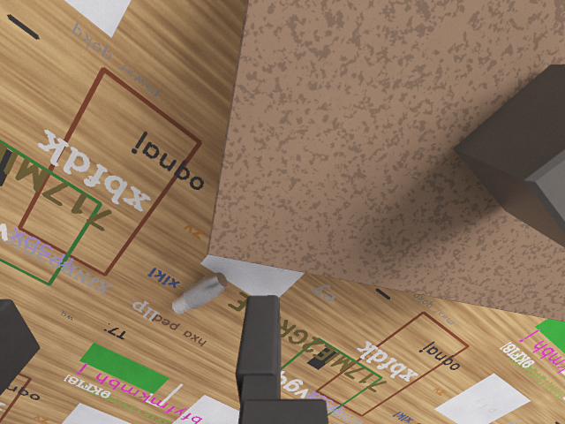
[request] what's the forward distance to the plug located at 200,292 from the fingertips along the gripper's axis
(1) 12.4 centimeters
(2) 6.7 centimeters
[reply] (2) 6.7 centimeters
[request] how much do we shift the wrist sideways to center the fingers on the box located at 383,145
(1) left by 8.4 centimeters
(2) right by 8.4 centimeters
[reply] (2) right by 8.4 centimeters
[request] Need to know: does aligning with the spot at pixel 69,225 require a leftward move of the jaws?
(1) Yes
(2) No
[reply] (1) Yes
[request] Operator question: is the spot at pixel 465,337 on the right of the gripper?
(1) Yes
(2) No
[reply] (1) Yes
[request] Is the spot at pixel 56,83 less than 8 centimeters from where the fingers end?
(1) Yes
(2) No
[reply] (2) No
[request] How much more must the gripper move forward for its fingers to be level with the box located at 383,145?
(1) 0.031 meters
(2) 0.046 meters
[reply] (1) 0.031 meters
